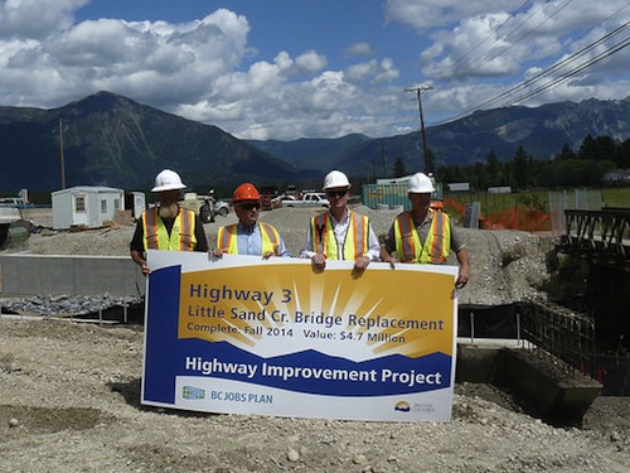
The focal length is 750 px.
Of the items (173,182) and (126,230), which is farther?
(126,230)

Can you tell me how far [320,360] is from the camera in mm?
5966

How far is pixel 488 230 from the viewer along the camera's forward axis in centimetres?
3022

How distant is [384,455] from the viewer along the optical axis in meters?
5.13

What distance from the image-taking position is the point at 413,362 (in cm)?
603

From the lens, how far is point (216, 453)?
5101 millimetres

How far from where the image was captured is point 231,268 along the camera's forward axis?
19.7 feet

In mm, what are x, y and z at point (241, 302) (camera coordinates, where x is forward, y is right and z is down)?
(5999, -592, 526)

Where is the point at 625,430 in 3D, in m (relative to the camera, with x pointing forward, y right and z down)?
(6.36, 2.60, 1.62)

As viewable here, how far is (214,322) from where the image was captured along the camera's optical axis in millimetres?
6019

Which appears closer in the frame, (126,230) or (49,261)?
(49,261)

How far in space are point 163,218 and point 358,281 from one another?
6.07 ft

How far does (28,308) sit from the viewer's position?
56.3 feet

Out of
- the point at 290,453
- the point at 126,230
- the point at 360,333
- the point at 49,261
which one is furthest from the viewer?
the point at 126,230

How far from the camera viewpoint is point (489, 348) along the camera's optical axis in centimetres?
830

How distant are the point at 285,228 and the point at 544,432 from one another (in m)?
26.9

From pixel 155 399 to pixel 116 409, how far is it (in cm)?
40

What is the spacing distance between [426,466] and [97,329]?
7583 mm

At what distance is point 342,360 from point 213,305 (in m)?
1.12

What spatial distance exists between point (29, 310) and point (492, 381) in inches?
472

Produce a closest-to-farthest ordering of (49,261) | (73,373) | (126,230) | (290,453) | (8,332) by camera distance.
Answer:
(290,453) → (73,373) → (8,332) → (49,261) → (126,230)

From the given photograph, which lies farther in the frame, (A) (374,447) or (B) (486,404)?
(B) (486,404)

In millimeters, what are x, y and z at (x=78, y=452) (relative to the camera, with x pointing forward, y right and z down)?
(5120, -1631, 1488)
